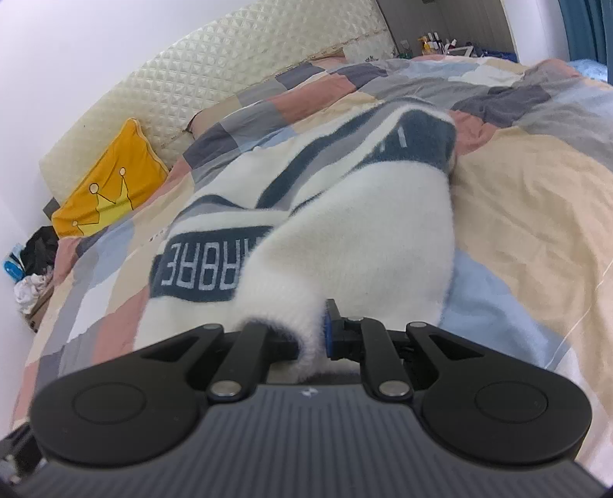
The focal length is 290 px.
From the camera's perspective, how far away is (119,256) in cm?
65.7

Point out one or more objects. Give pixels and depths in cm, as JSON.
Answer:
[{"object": "patchwork-quilted bed", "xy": [531, 199], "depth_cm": 22.5}]

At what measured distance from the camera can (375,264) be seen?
161mm

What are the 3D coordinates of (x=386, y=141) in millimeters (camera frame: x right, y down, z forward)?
(67, -89, 223)

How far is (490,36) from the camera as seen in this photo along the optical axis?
83.7cm

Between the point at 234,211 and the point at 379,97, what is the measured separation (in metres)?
0.548

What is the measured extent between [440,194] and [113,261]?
76.7 centimetres

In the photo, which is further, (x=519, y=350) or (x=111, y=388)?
(x=519, y=350)

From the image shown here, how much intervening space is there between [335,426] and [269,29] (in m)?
1.263

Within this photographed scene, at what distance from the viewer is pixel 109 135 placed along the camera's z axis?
93.6cm

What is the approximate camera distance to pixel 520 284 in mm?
177

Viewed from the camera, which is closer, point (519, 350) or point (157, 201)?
point (519, 350)

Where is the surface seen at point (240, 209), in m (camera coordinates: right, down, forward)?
(-0.080, -0.049, 0.345)

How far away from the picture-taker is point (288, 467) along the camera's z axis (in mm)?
37

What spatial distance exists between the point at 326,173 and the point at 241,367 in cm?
25.9

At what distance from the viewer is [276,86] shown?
0.925 meters

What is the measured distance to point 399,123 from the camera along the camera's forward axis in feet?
0.767

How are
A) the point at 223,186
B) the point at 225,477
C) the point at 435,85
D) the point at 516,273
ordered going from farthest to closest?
the point at 435,85, the point at 223,186, the point at 516,273, the point at 225,477
